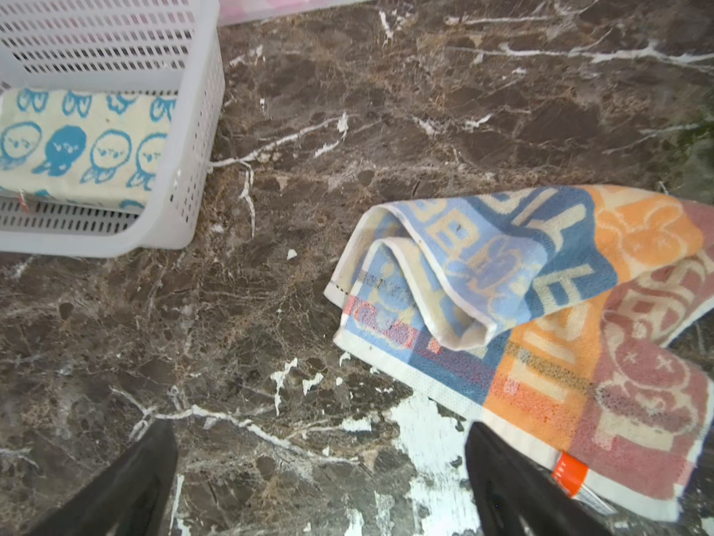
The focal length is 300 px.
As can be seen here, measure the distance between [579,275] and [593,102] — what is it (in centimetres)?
17.6

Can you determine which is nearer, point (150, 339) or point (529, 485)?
point (529, 485)

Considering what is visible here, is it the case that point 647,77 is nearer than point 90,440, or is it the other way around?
point 90,440

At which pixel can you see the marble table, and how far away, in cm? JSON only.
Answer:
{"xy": [177, 324], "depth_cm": 26.6}

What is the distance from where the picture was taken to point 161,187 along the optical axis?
0.601ft

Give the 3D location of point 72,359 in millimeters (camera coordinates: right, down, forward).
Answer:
(-277, 83, 257)

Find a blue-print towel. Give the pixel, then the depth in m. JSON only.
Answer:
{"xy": [86, 148], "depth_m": 0.286}

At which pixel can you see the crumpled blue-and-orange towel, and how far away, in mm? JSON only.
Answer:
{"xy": [550, 324], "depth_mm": 260}

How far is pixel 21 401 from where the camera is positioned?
0.248m

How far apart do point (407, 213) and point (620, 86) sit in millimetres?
245

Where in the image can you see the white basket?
(197, 139)

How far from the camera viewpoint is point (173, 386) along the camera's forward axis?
25.3 centimetres

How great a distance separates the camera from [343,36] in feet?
1.137

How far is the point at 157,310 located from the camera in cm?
26.9

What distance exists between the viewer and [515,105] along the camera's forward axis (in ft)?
1.048

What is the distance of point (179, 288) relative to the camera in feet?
0.900

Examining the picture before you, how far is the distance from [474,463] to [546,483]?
24 mm

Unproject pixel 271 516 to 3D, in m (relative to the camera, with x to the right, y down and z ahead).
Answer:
(-0.069, 0.184, 0.230)

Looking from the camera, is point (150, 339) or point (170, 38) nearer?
point (150, 339)

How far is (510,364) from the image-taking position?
0.255m

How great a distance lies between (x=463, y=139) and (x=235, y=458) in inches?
13.52
